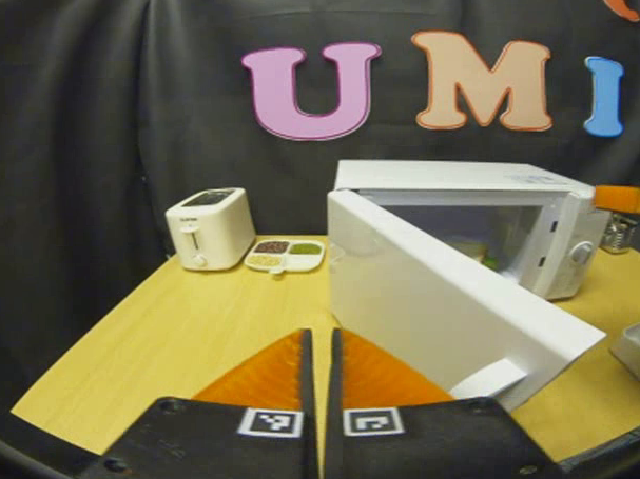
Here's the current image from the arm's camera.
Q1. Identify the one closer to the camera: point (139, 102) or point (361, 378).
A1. Point (361, 378).

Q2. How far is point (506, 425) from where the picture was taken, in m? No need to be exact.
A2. 0.07 meters.

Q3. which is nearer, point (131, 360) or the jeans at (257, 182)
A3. Jeans not found.

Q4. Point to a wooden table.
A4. (177, 331)

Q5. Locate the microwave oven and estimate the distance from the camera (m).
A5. (485, 221), 0.57 meters

